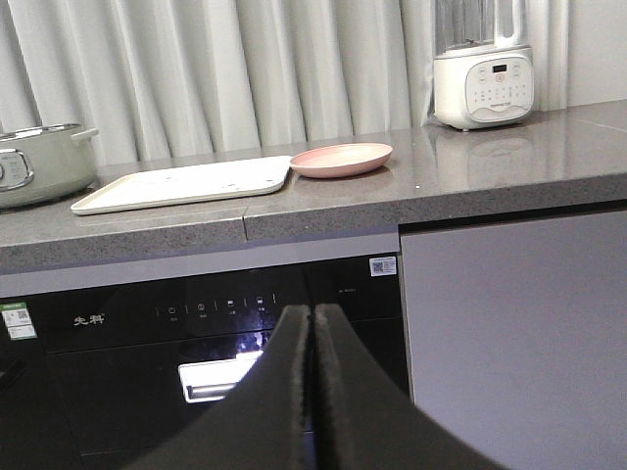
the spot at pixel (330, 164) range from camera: 37.8 inches
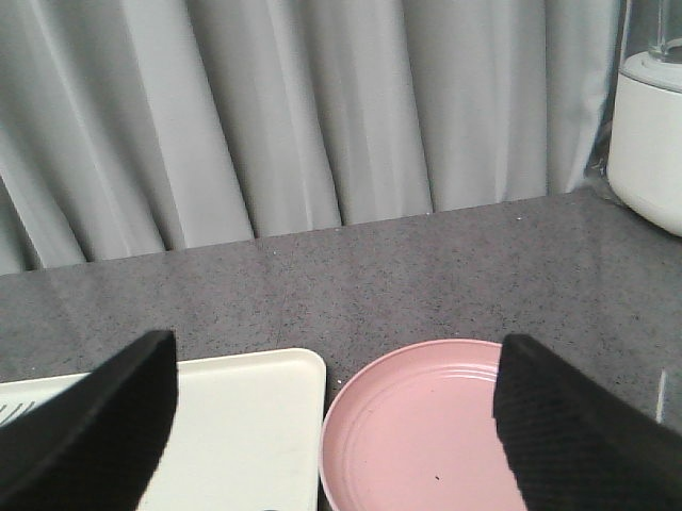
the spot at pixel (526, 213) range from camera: 27.3 inches
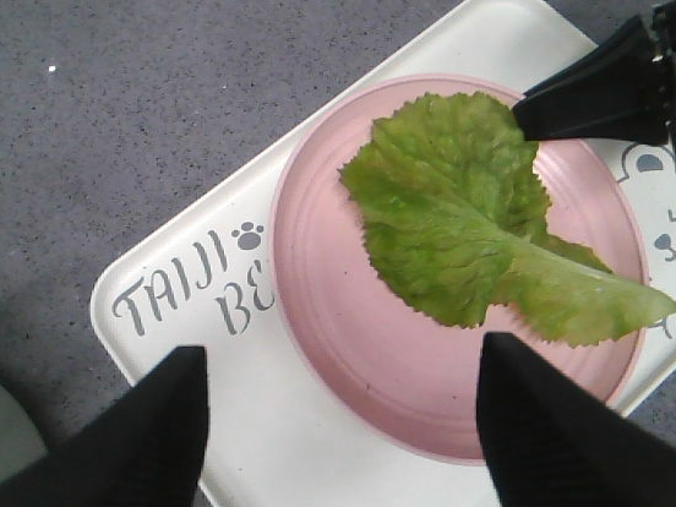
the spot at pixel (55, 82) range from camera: 17.3 inches
